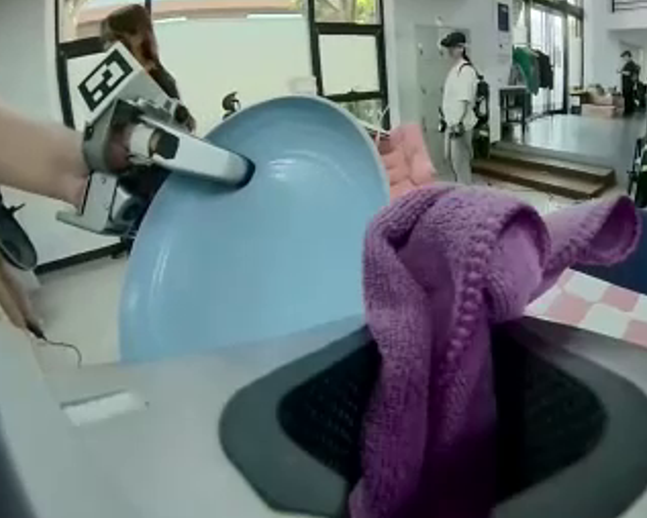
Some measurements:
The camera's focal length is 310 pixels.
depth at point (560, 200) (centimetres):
230
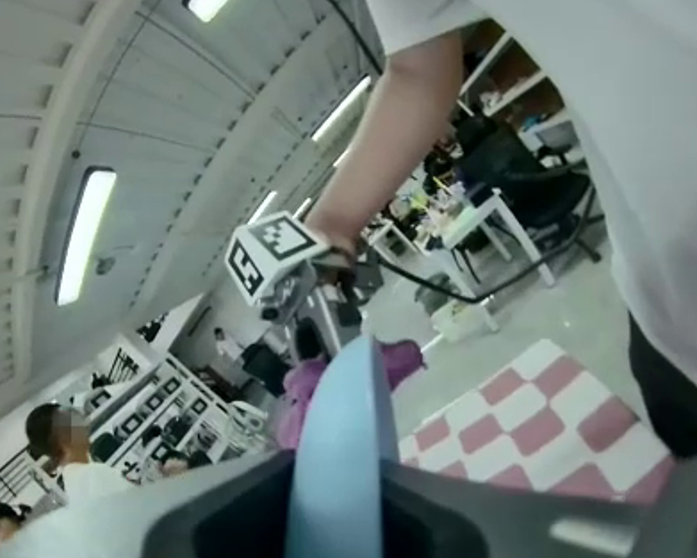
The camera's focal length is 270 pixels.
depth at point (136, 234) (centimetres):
245
